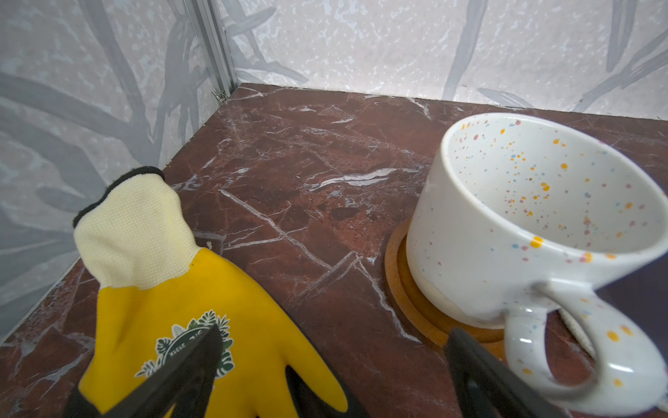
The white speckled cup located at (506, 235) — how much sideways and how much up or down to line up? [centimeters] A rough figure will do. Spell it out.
Seven centimetres to the right and four centimetres up
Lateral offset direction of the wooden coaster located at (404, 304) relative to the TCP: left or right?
Right
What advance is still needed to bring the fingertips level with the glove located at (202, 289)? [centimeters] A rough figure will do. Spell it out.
Five centimetres
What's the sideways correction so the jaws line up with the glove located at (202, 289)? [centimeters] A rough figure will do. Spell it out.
Eight centimetres to the left
